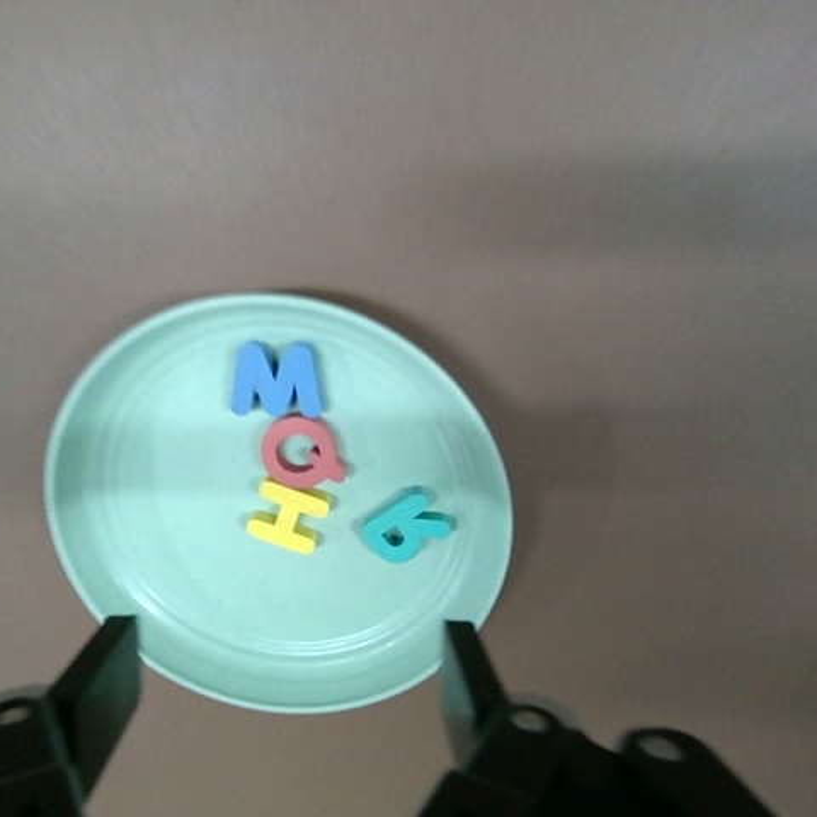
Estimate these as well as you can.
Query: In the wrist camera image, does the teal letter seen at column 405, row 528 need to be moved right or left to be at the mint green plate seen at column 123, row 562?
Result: left
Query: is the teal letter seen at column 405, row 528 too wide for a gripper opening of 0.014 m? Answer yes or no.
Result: yes
